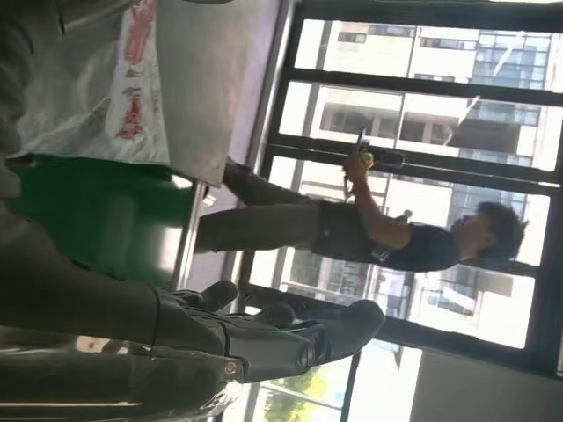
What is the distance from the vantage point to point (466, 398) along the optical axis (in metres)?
2.00

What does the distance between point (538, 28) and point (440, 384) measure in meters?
2.23

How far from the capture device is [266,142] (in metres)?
2.71

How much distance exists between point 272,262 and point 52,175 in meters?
2.19

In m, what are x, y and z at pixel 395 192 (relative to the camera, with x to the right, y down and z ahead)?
(0.728, -0.120, 2.427)

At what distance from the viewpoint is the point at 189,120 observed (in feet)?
1.96

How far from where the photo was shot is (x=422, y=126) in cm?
247.1

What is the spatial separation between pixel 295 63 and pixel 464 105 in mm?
1214

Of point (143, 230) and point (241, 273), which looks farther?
point (241, 273)

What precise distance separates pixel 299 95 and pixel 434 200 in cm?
119.9

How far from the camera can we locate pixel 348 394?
7.516ft

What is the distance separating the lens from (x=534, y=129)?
2.26m

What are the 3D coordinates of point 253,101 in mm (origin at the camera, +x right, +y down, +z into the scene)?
(-184, -729, 2530)

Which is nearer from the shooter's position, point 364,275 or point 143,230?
point 143,230

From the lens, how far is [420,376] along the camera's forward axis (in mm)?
2084

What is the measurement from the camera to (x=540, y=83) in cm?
230.3
